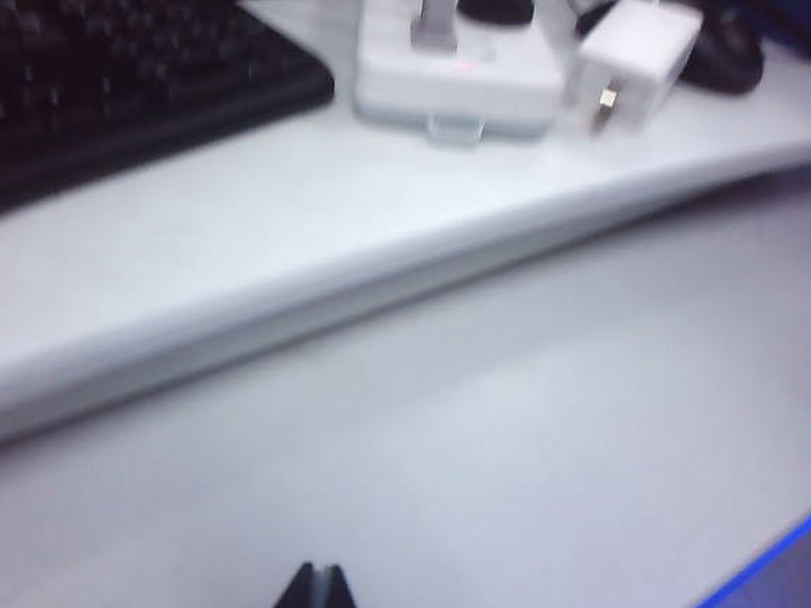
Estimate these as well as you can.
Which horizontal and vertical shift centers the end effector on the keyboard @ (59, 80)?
About 10.9 cm to the left and 4.1 cm up.
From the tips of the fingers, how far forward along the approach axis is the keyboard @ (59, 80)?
17.7 cm from the fingertips.
